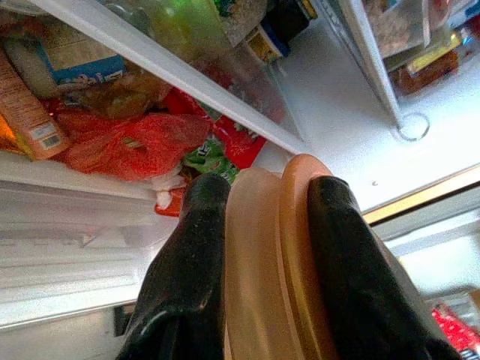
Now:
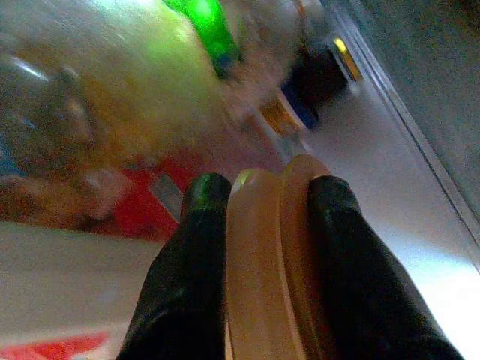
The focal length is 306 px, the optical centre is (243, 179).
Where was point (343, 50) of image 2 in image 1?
out of view
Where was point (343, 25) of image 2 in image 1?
out of view
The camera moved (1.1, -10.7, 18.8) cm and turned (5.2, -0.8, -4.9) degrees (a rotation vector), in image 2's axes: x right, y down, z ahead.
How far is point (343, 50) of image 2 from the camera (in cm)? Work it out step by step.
Match in image 1: out of view, so can't triangulate
Depth by eye ~ 41.3 cm
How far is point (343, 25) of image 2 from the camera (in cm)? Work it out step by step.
Match in image 1: out of view, so can't triangulate
Depth by eye ~ 52.0 cm
